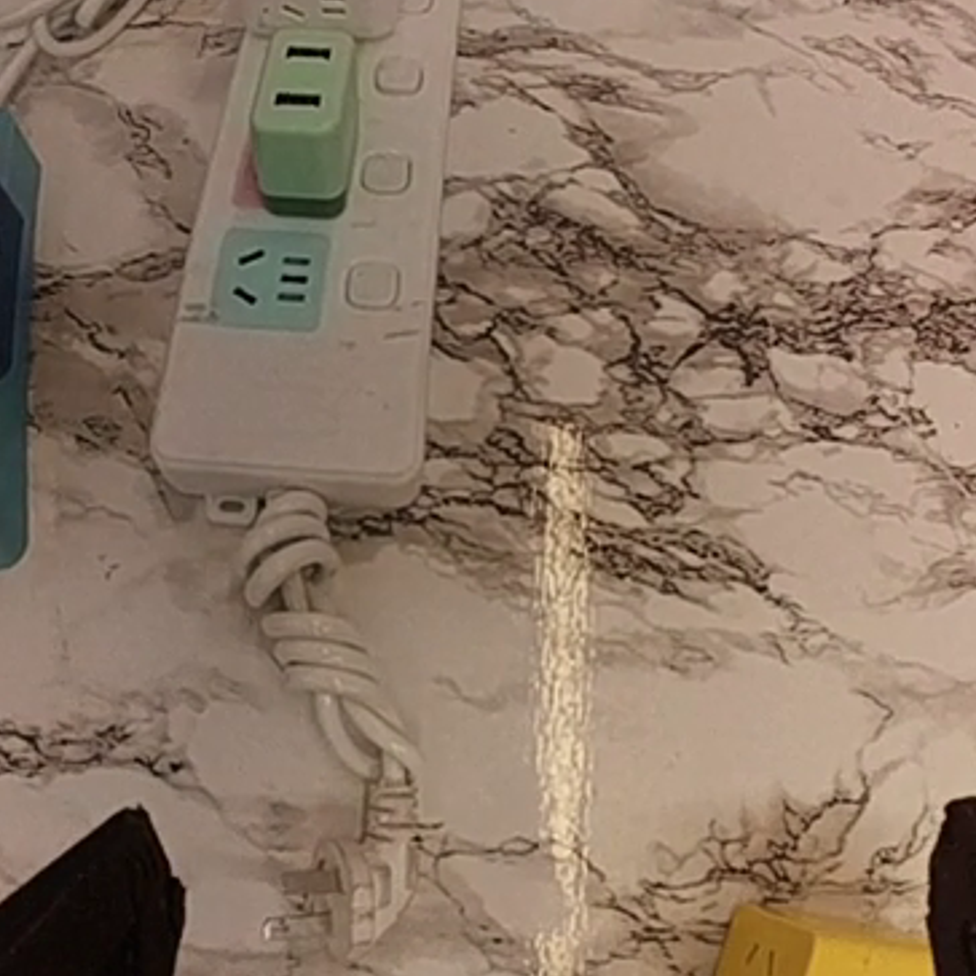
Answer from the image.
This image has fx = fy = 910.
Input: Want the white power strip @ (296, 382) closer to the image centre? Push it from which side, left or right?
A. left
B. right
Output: A. left
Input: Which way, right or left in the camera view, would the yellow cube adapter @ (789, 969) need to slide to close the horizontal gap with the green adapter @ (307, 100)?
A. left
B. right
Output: A. left
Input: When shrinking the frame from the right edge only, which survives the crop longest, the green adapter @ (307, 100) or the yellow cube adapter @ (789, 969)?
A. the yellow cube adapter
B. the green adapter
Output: B. the green adapter
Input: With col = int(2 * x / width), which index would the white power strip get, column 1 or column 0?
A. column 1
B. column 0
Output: B. column 0
